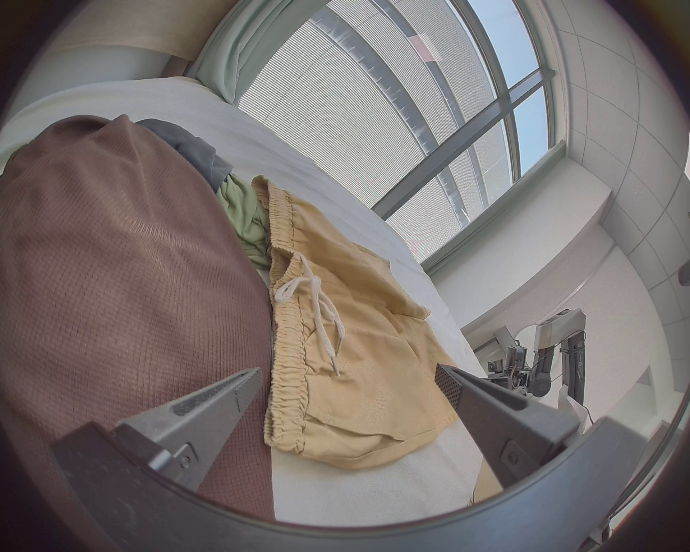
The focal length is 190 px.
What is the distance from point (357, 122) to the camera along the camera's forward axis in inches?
38.11

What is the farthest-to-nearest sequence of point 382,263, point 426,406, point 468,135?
point 468,135
point 382,263
point 426,406

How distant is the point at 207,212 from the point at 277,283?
9.4cm

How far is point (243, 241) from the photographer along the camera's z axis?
184 millimetres

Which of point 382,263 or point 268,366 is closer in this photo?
point 268,366

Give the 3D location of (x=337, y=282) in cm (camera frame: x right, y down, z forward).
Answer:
(-0.9, 0.8, 26.3)

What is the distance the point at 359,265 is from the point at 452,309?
6.863ft

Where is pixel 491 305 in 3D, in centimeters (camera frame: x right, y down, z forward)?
(158.6, 31.0, 167.9)

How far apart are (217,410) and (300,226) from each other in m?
0.20

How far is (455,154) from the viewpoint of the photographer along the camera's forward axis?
118.0 cm

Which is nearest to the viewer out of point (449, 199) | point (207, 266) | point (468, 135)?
point (207, 266)

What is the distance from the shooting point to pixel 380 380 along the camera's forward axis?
22.9 centimetres

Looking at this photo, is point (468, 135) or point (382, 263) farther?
point (468, 135)

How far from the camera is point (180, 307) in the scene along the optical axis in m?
0.08

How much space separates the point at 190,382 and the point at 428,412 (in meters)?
0.31

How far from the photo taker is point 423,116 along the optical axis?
1.02 metres

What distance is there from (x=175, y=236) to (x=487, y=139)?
2131 millimetres

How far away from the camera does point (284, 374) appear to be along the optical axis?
125 millimetres

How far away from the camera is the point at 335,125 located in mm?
951

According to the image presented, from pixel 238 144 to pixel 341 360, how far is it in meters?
0.50

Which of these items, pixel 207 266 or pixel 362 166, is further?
pixel 362 166

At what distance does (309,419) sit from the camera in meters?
0.12

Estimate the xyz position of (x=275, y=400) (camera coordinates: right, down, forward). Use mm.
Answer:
(-46, 82, 105)
